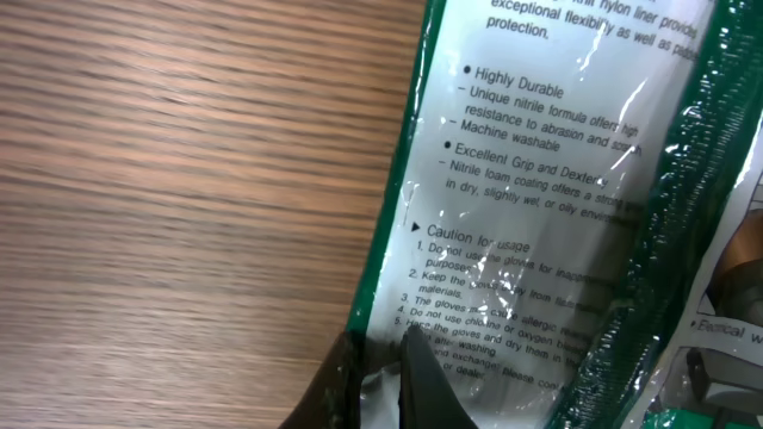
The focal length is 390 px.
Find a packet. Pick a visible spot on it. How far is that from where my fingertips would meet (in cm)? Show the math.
Where the fingertips would meet: at (378, 352), depth ≈ 9.5 cm
Packet: at (550, 82), depth ≈ 8.4 cm
Ahead = object depth − fingertip depth = 8.4 − 9.5 = -1.1 cm
Right of the fingertips ≈ 3.8 cm
Down from the fingertips ≈ -6.3 cm
Distance = √(ahead² + right² + down²) = √((-1.1)² + 3.8² + (-6.3)²) = 7.4 cm
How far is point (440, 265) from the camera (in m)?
0.091
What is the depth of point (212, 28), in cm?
8.6
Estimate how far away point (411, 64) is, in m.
0.090
